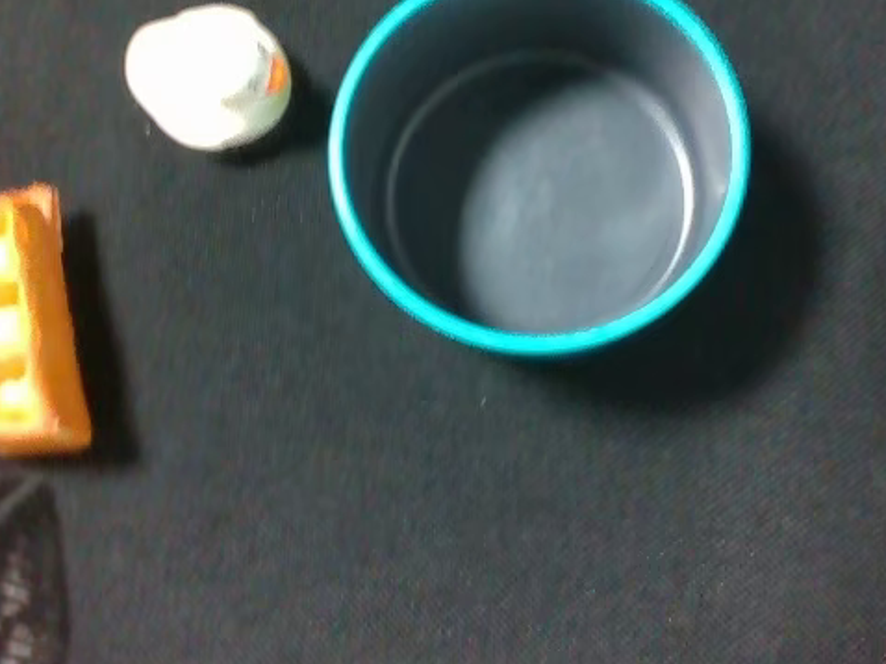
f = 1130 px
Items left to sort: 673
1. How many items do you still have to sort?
I still have 673 items to sort.
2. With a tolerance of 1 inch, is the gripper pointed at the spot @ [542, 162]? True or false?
False
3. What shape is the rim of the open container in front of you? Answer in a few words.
Round, like a circle
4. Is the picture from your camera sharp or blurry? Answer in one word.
Blurry
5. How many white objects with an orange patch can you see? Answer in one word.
One
